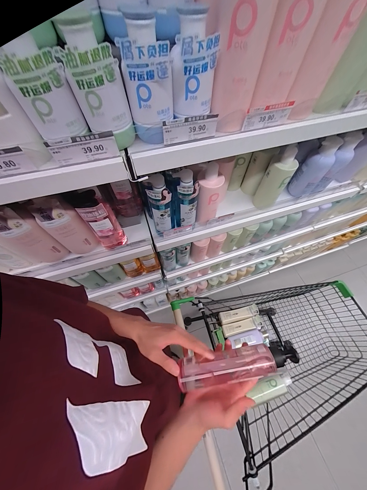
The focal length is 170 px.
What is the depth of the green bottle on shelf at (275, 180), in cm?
59.2
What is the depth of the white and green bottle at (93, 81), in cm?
25.1
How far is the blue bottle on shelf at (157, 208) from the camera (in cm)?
50.1
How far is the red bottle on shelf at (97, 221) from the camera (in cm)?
49.8
